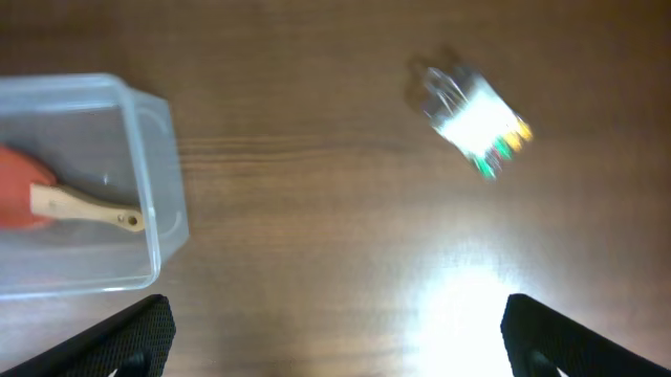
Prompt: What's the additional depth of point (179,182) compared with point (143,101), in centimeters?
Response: 7.7

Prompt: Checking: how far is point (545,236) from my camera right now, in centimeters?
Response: 39.8

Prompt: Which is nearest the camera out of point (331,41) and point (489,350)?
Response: point (331,41)

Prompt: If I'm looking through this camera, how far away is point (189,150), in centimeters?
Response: 37.9

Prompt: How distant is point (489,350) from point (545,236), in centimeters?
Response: 15.9

